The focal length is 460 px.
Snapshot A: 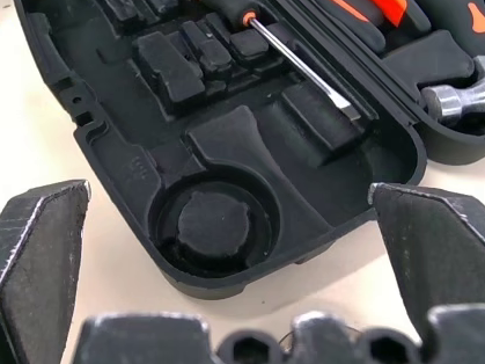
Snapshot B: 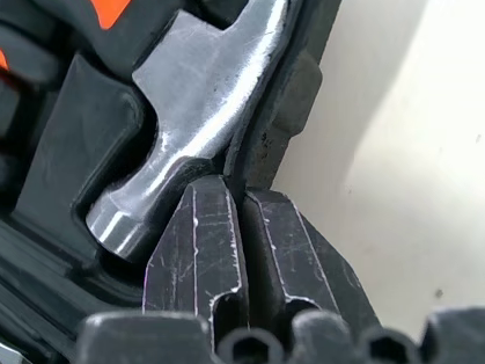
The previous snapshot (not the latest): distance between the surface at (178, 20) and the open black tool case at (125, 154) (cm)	11.2
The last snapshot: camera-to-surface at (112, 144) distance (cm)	12.2
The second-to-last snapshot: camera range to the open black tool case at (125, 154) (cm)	21.6
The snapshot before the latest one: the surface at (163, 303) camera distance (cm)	20.1
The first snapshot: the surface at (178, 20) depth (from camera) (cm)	28.4
